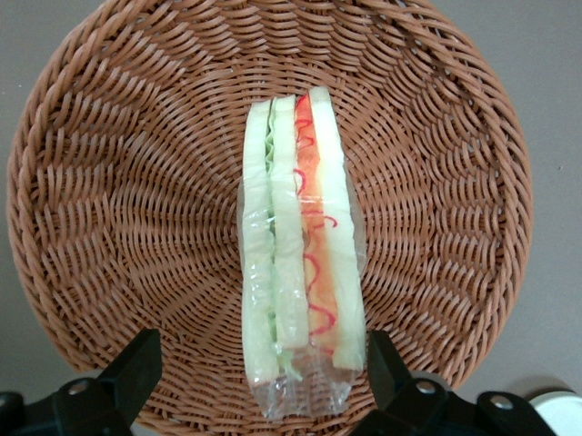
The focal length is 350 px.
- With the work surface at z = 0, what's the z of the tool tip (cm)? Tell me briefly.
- The tips are 9.9 cm up.
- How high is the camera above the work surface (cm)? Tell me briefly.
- It's 24.9 cm up.
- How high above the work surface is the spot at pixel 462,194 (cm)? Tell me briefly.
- Its height is 3.7 cm.
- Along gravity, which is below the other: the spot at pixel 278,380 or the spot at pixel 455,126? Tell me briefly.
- The spot at pixel 455,126 is lower.
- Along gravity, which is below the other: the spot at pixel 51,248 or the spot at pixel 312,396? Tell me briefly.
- It's the spot at pixel 51,248.
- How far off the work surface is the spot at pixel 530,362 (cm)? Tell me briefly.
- Its height is 0.0 cm.
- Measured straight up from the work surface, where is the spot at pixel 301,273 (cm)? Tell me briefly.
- It's 11.2 cm up.
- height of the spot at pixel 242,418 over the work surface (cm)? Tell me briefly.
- It's 3.9 cm up.
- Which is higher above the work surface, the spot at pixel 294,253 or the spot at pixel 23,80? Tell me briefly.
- It's the spot at pixel 294,253.
